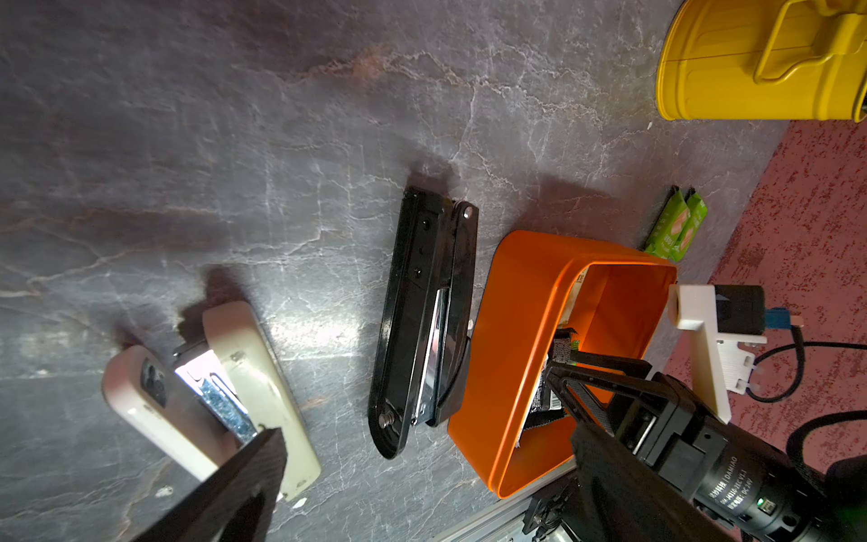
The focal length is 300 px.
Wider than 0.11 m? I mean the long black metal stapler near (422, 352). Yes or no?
no
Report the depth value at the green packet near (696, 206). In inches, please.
Roughly 14.7 in from the viewpoint.
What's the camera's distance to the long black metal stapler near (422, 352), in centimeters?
It's 16.6 cm away.
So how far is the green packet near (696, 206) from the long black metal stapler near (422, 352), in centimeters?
approx 40.8 cm
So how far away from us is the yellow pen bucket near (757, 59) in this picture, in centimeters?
Around 20.6 cm.
